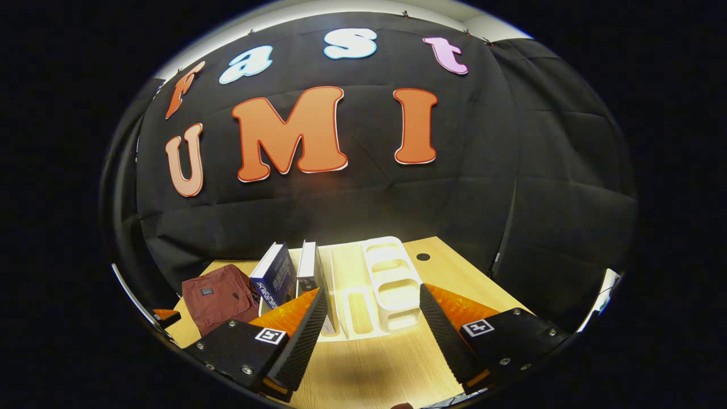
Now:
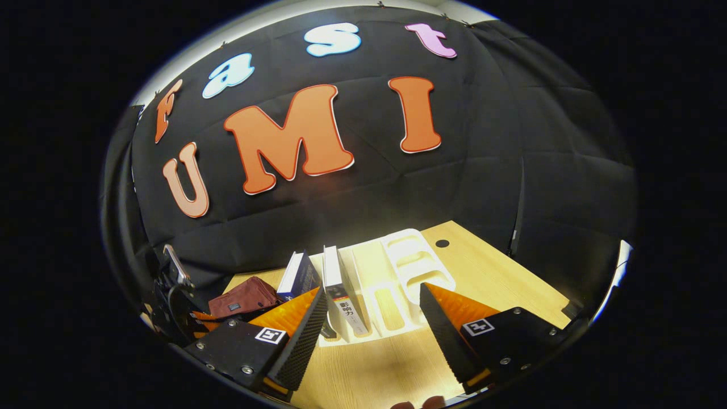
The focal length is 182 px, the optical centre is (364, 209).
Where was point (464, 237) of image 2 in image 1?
[446, 253]
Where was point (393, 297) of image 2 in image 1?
[366, 301]
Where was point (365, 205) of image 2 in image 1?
[351, 208]
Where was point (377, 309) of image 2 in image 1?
[347, 311]
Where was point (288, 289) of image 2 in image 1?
[260, 276]
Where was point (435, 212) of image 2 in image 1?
[420, 225]
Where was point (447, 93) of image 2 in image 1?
[450, 109]
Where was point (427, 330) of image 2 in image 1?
[395, 337]
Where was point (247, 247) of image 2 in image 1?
[231, 234]
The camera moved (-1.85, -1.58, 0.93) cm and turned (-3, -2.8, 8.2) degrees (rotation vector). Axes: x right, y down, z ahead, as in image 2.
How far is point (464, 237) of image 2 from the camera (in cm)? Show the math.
Match in image 1: (446, 253)
Lens distortion: too large to triangulate
Estimated depth ≈ 61.3 cm
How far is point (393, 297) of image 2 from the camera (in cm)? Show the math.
Match in image 1: (366, 301)
Lens distortion: too large to triangulate
Estimated depth ≈ 45.3 cm
